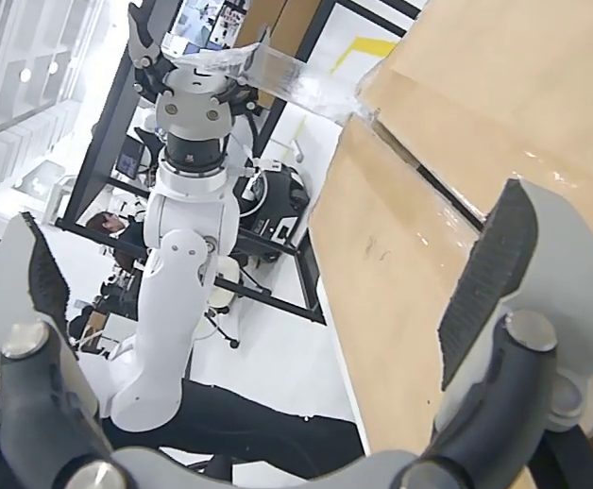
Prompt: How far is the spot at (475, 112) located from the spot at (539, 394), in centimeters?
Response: roughly 19.8 cm

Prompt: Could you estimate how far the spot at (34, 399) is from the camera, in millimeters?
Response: roughly 74 mm

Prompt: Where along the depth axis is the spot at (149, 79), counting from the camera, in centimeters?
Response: roughly 39.7 cm

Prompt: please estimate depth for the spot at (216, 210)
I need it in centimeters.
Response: roughly 48.2 cm

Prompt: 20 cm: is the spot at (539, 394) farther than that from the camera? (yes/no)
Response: no

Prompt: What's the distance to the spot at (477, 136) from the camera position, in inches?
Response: roughly 9.0 in

